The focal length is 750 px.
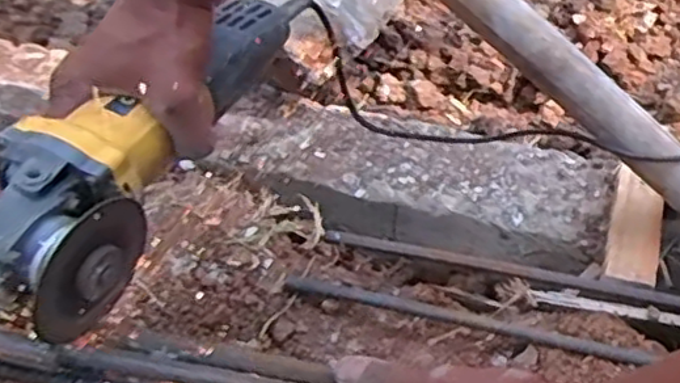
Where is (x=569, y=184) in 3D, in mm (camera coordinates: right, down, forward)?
(287, -8, 907)

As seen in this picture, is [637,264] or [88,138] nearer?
[88,138]

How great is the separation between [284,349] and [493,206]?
0.333 m

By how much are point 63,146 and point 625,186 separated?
61.0cm

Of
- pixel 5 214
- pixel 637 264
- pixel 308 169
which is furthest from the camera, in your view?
pixel 308 169

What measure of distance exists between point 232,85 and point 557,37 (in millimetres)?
331

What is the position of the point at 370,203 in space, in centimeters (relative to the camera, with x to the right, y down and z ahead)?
(4.3, 1.5, 94.3)

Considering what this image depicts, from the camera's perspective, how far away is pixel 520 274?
29.94 inches

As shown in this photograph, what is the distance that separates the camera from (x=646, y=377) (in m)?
0.305

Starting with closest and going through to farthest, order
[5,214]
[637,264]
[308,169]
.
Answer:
[5,214]
[637,264]
[308,169]

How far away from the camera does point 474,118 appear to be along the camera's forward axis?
1062 mm

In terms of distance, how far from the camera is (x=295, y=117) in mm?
1012

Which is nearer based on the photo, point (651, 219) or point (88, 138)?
point (88, 138)

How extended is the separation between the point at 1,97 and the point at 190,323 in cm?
56.8

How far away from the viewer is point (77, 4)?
1.283m

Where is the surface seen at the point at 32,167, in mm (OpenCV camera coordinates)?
(-151, -13, 443)

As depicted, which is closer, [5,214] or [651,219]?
[5,214]

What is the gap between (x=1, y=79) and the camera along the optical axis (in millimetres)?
1137

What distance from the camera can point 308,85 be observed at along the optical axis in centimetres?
99.7

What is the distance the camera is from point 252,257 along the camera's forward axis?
0.736 metres

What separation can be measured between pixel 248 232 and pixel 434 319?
19.2 centimetres

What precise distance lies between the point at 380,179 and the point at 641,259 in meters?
0.337

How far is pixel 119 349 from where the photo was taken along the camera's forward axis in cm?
44.8
